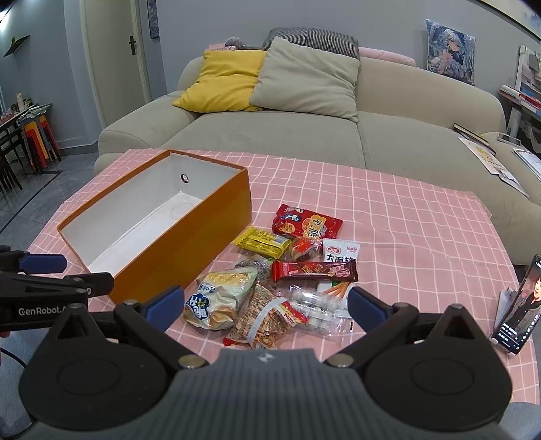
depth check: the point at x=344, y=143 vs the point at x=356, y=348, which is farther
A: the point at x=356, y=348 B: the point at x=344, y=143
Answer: B: the point at x=344, y=143
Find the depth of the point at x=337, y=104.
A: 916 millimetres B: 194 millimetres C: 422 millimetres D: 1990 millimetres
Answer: A: 916 millimetres
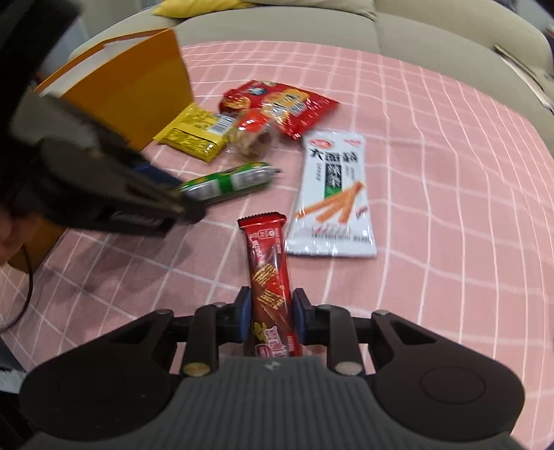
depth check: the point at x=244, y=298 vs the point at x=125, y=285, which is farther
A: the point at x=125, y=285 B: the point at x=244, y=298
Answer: A: the point at x=125, y=285
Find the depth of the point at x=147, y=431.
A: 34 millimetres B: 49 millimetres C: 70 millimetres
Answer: A: 34 millimetres
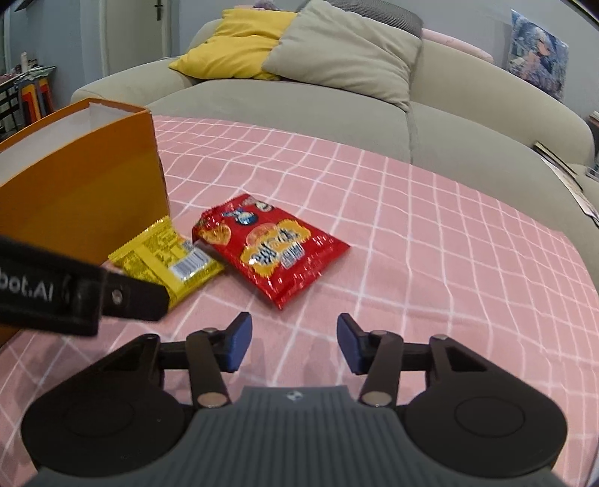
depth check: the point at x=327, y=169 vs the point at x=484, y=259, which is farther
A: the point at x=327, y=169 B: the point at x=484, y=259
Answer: A: the point at x=327, y=169
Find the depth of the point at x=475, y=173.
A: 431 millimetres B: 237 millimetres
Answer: A: 431 millimetres
